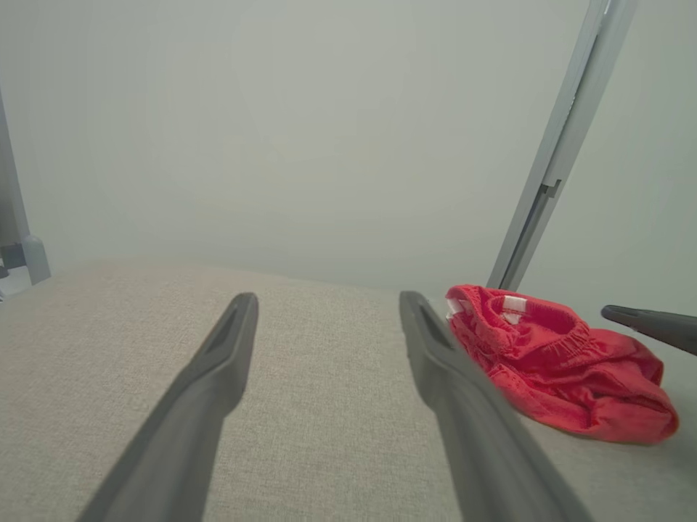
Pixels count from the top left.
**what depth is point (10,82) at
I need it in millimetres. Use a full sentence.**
From the lens, point (10,82) is about 579mm away.

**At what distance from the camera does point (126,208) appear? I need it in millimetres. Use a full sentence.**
From where the picture was taken, point (126,208) is about 678mm away.

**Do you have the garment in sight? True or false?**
True.

